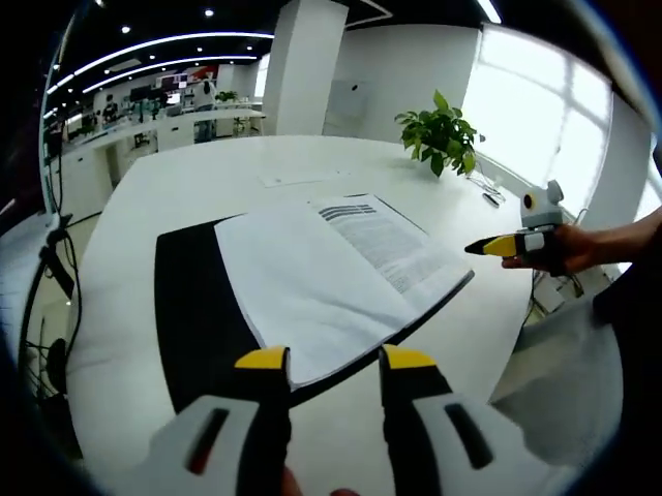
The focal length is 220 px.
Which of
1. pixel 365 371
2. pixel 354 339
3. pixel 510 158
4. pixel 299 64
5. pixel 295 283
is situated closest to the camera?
pixel 365 371

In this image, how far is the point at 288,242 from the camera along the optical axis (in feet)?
1.08

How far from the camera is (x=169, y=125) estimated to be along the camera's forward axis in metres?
1.40

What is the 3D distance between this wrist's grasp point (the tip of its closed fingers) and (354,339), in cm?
11.4

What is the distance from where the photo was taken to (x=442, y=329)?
25.2 centimetres

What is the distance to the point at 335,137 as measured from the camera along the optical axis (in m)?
1.14

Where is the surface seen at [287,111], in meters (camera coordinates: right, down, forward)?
(-0.604, -1.778, 2.381)

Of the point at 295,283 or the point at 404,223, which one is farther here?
the point at 404,223

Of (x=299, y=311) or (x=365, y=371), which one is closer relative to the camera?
(x=365, y=371)

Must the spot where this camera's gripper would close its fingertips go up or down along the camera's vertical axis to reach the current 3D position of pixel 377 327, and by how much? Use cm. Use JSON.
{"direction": "down", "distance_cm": 3.2}

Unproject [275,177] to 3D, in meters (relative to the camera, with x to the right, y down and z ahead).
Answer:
(-0.152, -0.186, 0.537)

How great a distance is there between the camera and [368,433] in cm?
14.6

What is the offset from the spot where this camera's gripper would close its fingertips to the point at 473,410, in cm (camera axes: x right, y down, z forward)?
(4.1, -0.7, -7.2)

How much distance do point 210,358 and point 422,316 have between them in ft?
0.86

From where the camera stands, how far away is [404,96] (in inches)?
88.15

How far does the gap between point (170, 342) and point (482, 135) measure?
1161mm

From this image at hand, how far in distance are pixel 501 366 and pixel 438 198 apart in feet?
1.81

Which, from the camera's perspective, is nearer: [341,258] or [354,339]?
[354,339]

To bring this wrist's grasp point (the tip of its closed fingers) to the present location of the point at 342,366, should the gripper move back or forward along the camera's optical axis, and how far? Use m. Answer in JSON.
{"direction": "forward", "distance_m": 0.081}

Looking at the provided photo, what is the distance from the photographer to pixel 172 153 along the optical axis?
2.124 feet

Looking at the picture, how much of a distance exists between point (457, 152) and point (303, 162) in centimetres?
58.2

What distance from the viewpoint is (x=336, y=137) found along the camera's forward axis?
1148 millimetres

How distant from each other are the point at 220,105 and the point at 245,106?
32.75 inches

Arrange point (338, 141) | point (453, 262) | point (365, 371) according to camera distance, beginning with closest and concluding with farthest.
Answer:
point (365, 371)
point (453, 262)
point (338, 141)

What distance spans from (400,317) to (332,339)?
90 mm

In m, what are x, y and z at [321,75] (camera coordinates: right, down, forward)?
(-0.167, -2.307, 2.248)

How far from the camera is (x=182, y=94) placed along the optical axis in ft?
9.57
